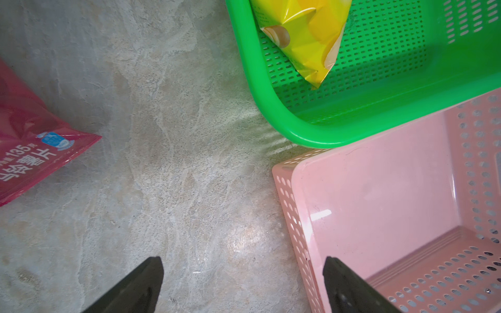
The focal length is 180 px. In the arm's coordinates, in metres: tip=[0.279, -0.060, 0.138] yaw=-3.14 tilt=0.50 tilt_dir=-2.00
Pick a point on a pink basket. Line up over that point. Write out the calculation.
Pink basket: at (392, 202)
Spot straight below the gripper: (222, 204)
Gap right in the image ≈ 0.264 m
Gap up in the image ≈ -0.010 m
Image right, in the arm's axes = (cos(yaw), sin(yaw)) = (cos(-3.14), sin(-3.14)) = (-1.000, -0.002)
Image up, in the arm's axes = (-sin(yaw), cos(yaw)) = (0.002, -1.000)
Move = gap right × image right + gap up × image up = 0.264 × (-1.000, -0.002) + (-0.010) × (0.002, -1.000) = (-0.264, 0.009) m
New position = tip + move = (0.279, -0.060) + (-0.264, 0.009) = (0.015, -0.051) m
Distance to move = √((-0.264)² + 0.009²) = 0.264 m
Lined up before the move (within 0.02 m)? 0.264 ≥ 0.02, so no
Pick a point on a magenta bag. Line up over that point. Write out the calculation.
Magenta bag: at (40, 144)
Spot straight below the gripper: (222, 204)
Gap right in the image ≈ -0.142 m
Gap up in the image ≈ 0.063 m
Image right, in the arm's axes = (cos(yaw), sin(yaw)) = (cos(-3.14), sin(-3.14)) = (-1.000, -0.002)
Image up, in the arm's axes = (-sin(yaw), cos(yaw)) = (0.002, -1.000)
Move = gap right × image right + gap up × image up = -0.142 × (-1.000, -0.002) + 0.063 × (0.002, -1.000) = (0.142, -0.063) m
New position = tip + move = (0.279, -0.060) + (0.142, -0.063) = (0.421, -0.123) m
Distance to move = √(0.142² + (-0.063)²) = 0.155 m
Lined up before the move (within 0.02 m)? 0.155 ≥ 0.02, so no
